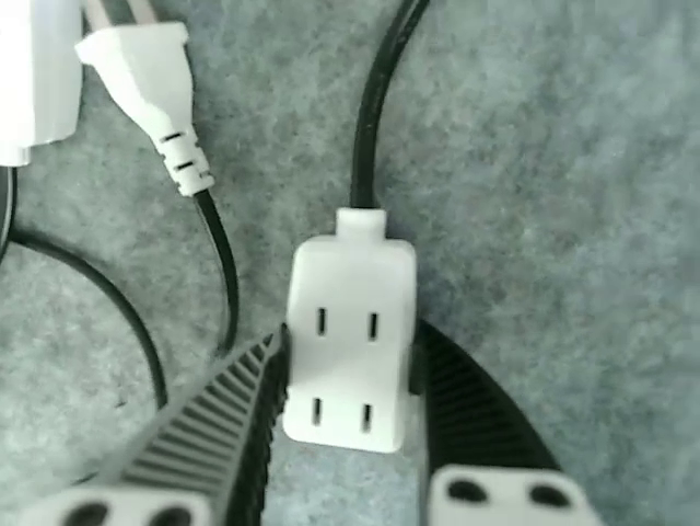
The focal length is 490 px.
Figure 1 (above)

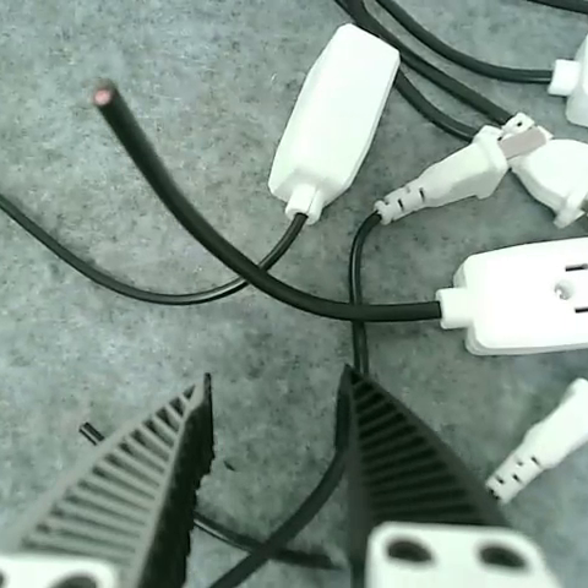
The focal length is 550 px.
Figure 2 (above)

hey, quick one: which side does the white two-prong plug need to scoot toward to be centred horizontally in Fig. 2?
Left

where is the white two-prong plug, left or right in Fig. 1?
Left

